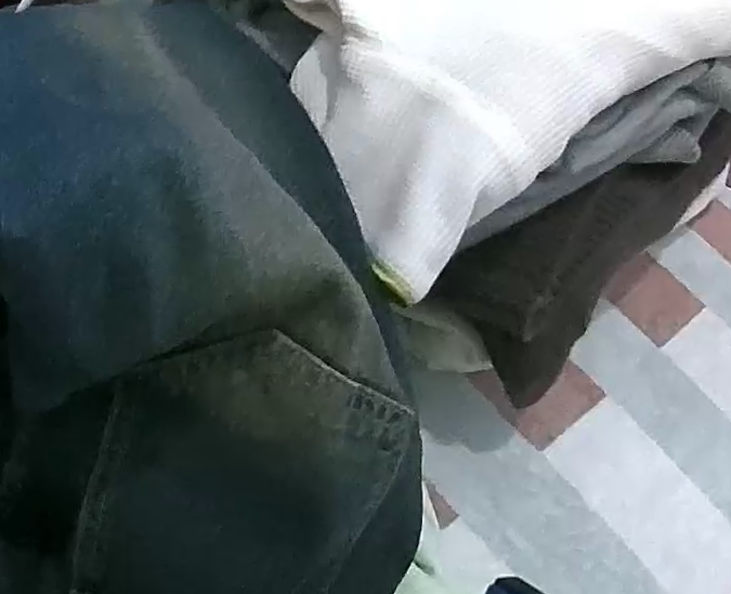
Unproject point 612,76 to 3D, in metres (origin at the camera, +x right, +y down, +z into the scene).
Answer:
(0.102, -0.091, 0.314)

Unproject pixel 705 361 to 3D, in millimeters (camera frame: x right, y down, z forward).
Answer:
(216, 35, 483)

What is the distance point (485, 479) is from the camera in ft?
1.31

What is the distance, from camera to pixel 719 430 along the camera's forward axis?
0.45 metres

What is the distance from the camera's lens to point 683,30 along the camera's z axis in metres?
0.33

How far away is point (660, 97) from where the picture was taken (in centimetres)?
32.5

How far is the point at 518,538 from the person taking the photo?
383 millimetres

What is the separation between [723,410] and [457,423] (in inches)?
7.08

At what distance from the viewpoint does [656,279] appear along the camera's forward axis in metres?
0.52

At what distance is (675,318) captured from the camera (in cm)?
50.0

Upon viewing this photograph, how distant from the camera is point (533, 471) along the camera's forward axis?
409 mm

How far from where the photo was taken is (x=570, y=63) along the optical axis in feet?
1.03

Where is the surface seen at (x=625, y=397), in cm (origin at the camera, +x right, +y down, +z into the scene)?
(15.0, 5.3, 45.0)
